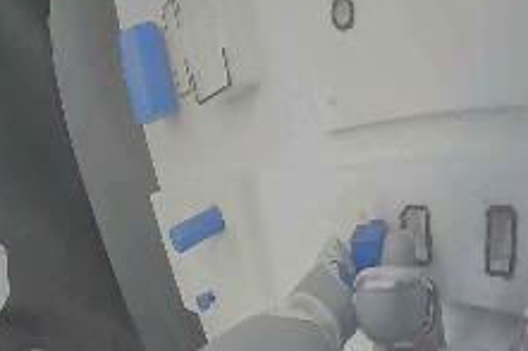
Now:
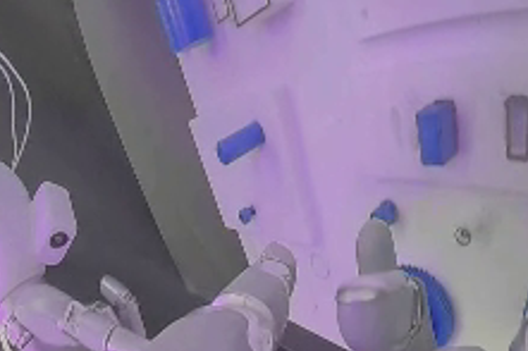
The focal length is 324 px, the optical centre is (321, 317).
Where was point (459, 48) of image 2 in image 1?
[437, 147]
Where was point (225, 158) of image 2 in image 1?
[182, 245]
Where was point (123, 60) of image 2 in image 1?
[93, 120]
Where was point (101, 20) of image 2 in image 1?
[76, 75]
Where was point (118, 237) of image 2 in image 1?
[84, 296]
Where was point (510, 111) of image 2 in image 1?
[491, 221]
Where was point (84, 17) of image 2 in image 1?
[61, 69]
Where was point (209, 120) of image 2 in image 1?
[170, 198]
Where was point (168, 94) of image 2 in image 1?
[134, 163]
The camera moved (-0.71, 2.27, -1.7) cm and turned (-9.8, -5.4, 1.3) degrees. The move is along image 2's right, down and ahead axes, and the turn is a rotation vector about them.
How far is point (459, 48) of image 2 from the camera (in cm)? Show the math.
Match in image 1: (437, 147)
Lens distortion: too large to triangulate
Estimated depth ≈ 12.2 cm
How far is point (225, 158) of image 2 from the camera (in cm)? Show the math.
Match in image 1: (182, 245)
Lens distortion: too large to triangulate
Estimated depth ≈ 21.7 cm
